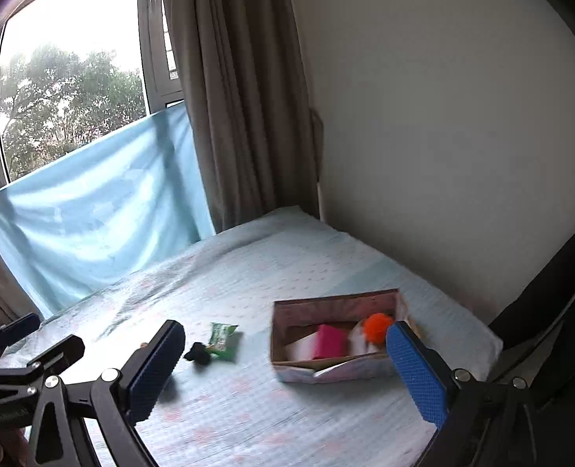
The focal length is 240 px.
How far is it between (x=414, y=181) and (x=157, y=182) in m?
1.065

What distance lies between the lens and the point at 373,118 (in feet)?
2.507

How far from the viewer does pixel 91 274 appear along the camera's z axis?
0.912 m

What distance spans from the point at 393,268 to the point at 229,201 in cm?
71.6

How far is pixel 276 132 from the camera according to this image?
1.045 metres

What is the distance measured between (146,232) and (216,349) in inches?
31.15

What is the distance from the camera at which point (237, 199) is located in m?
1.041

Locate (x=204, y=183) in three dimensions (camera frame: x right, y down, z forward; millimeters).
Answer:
(-355, -220, 990)

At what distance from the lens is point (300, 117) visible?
1030mm

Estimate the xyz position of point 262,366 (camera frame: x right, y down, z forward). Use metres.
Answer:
(-0.059, 0.316, 0.512)

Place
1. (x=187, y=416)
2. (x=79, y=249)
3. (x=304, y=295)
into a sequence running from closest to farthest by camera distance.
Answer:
(x=187, y=416) → (x=304, y=295) → (x=79, y=249)

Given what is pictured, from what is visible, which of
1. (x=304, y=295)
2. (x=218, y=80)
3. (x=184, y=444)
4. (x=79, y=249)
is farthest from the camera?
(x=79, y=249)

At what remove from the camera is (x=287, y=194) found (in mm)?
1221

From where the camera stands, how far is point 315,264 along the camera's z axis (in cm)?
80.9

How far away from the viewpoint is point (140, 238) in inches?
40.85

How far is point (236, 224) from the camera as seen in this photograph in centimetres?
109.9

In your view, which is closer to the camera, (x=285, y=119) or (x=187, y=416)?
(x=187, y=416)

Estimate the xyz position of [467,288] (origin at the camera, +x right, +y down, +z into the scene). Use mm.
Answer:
(616, 171, 641)

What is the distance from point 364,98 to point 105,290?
4.132ft

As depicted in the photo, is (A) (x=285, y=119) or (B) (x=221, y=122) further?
(A) (x=285, y=119)

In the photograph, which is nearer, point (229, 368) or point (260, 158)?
point (229, 368)

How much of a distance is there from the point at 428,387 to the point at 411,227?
0.844 m

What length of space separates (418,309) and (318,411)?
0.390 meters
